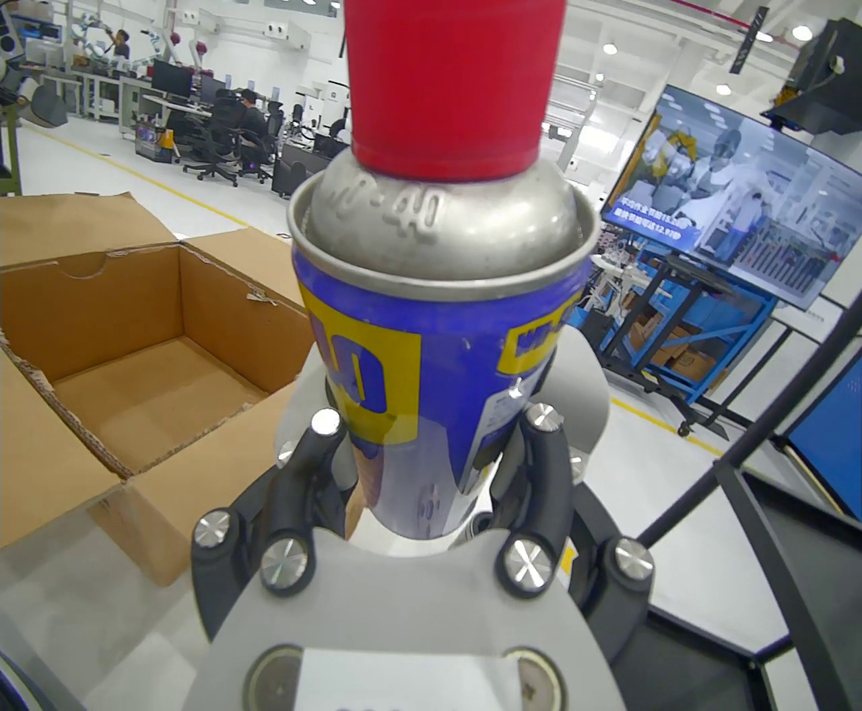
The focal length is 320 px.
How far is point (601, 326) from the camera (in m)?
2.429
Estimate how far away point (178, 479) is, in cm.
18.7
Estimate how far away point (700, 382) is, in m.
2.565
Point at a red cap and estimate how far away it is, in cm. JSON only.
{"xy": [450, 87], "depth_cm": 4.4}
